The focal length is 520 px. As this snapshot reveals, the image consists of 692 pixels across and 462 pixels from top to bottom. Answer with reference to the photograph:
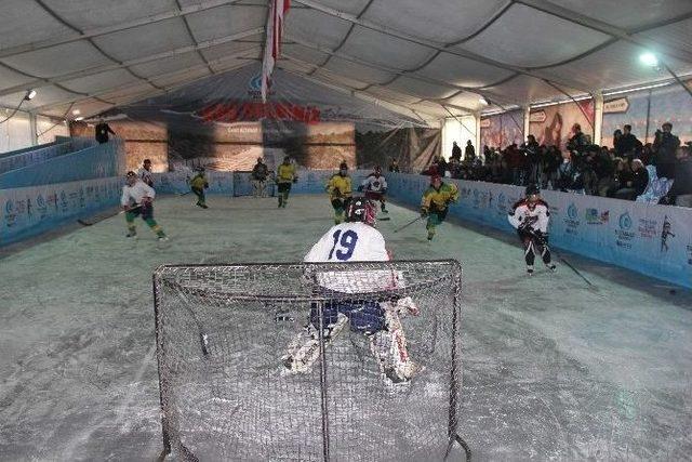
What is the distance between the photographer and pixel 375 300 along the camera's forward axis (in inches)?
143

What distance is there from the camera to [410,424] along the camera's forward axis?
4.17 metres

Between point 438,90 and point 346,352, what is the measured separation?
18.8m

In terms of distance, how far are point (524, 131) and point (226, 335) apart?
18.1 m

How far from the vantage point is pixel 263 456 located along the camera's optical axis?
12.4 ft

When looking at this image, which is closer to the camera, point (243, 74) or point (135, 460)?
point (135, 460)

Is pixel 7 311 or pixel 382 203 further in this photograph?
pixel 382 203

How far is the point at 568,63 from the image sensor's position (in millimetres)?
14484

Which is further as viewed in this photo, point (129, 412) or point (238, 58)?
point (238, 58)

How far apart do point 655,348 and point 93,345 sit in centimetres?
629

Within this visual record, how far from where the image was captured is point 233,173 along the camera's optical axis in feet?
93.6

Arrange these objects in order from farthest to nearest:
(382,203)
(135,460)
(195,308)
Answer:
1. (382,203)
2. (195,308)
3. (135,460)

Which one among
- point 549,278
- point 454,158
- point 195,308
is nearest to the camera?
point 195,308

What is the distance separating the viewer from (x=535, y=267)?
32.7ft

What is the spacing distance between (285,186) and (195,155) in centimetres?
1054

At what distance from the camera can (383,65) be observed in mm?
20469

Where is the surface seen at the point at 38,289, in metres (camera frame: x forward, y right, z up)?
(8.59, -5.04, -0.96)

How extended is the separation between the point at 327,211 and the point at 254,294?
17.0 meters

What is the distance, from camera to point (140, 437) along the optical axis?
157 inches

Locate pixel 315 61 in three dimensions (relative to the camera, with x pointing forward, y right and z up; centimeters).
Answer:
(2420, -142, 784)

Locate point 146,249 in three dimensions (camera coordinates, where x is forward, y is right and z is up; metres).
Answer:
(12.18, -4.64, -0.43)

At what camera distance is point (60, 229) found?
15453mm

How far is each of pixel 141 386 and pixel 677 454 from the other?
4.42m
